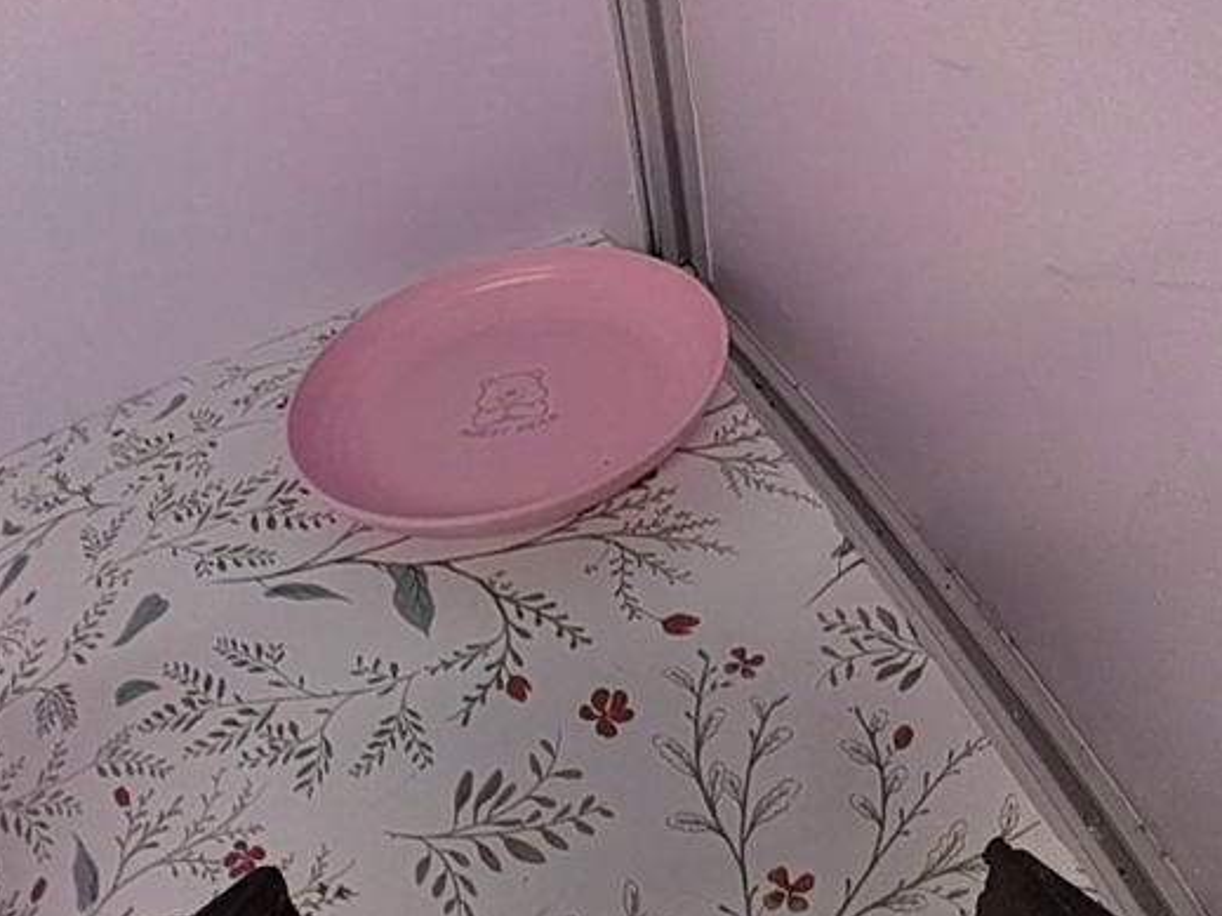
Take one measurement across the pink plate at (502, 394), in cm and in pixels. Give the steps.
Actual span ≈ 18.9 cm
Edges: (290, 446), (725, 344)
Span in the image = √((725 - 290)² + (446 - 344)²) = 447 px
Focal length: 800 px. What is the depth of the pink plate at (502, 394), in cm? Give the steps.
Depth = focal length · actual span / span in the image = 800 · 18.9 / 447 = 33.8 cm
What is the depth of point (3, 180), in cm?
32.0
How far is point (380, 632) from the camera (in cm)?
27.6
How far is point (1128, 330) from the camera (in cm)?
17.1
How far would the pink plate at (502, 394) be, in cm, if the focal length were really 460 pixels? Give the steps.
Depth = focal length · actual span / span in the image = 460 · 18.9 / 447 = 19.4 cm
